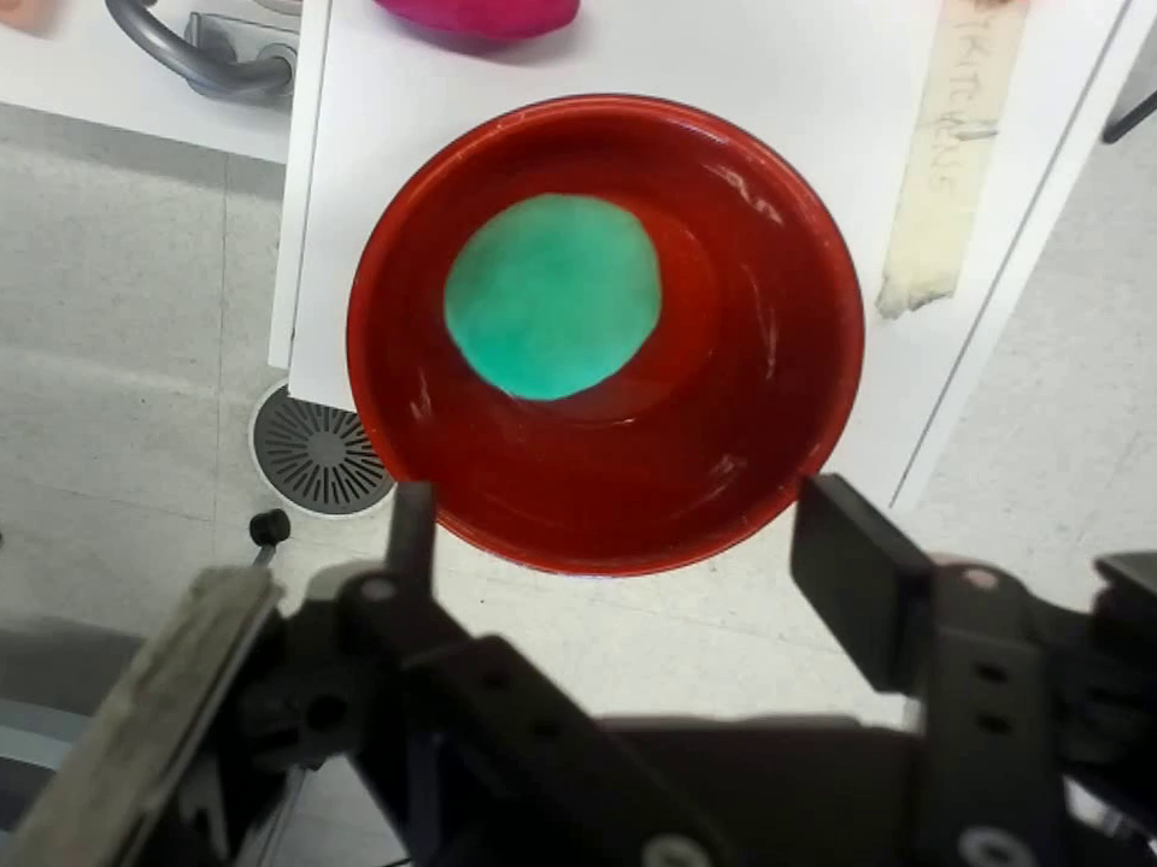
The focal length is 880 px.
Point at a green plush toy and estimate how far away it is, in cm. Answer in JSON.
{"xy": [556, 272], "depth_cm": 32.7}
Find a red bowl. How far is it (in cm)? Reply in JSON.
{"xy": [615, 479], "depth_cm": 33.4}
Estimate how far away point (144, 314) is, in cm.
128.5
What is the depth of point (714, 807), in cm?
8.2
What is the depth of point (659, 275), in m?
0.323
